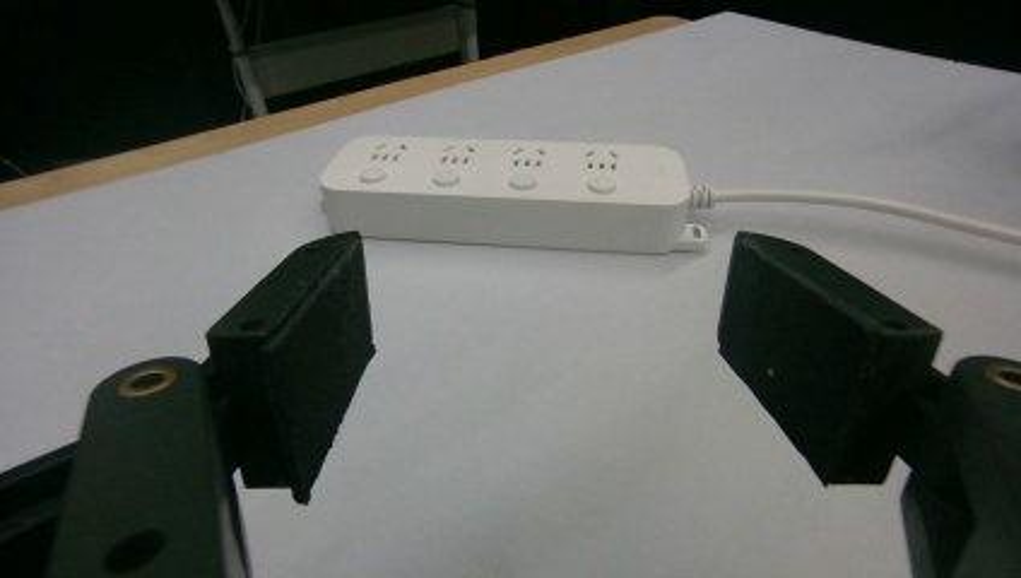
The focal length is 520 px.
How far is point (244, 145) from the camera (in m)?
0.41
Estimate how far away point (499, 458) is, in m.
0.20
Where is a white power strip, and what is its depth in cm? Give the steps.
Position in the image: (555, 196)
Opposite edges: (321, 186), (686, 200)
Span in pixels = √((686 − 321)² + (200 − 186)²) = 365 px
Actual span ≈ 19.6 cm
Depth = focal length × actual span ÷ span in pixels = 520 × 19.6 ÷ 365 = 27.9 cm
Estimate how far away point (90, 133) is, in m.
1.44
